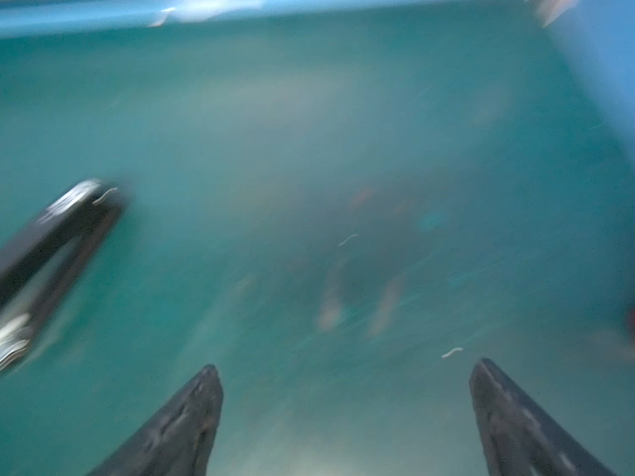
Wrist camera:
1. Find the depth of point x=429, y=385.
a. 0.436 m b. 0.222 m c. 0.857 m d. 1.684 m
b.
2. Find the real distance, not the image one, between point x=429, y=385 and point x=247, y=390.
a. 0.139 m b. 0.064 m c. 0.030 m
a.
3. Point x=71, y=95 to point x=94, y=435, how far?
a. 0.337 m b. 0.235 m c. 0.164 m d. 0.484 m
a.
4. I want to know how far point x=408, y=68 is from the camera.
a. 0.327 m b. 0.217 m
a.
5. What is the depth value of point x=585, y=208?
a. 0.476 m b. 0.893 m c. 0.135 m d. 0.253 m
d.
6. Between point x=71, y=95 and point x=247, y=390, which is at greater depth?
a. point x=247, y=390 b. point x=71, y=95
b.
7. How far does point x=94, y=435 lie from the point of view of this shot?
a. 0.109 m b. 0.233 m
b.
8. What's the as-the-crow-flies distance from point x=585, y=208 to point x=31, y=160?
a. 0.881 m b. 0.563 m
b.
